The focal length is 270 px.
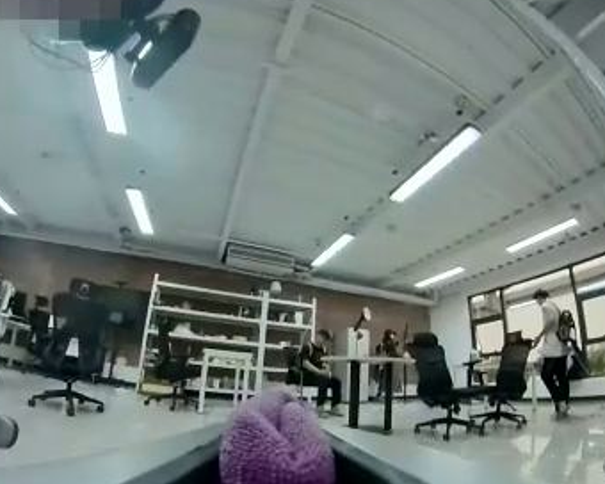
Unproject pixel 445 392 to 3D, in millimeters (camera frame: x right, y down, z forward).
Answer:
(1340, 1318, 2043)

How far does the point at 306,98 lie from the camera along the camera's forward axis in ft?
7.75

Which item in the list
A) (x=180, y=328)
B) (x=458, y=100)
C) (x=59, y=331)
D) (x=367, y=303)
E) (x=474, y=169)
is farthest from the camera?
(x=367, y=303)

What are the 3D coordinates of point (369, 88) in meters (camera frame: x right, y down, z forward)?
(0.582, -1.353, 2.229)

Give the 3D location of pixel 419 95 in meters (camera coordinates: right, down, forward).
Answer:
(1.031, -1.330, 2.227)

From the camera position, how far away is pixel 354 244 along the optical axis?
475.3 cm

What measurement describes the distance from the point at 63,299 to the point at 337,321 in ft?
15.80

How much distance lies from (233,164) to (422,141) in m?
2.03

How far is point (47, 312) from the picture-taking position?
3.00 m

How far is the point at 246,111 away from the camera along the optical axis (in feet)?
8.08

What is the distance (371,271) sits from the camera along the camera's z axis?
5.79 meters

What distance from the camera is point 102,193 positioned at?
3403 millimetres

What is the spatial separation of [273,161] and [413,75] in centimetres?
167.6

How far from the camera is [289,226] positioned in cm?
435.5

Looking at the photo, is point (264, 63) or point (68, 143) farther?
point (68, 143)

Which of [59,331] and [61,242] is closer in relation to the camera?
[59,331]

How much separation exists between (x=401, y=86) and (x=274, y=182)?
1814 millimetres

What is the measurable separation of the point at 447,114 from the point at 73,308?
3.74m

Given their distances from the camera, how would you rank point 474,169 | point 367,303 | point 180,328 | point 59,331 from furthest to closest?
point 367,303, point 180,328, point 474,169, point 59,331

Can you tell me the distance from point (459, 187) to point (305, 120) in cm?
214.9

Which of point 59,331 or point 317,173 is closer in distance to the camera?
point 59,331

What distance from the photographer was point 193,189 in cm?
349.4

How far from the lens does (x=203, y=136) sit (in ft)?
8.88
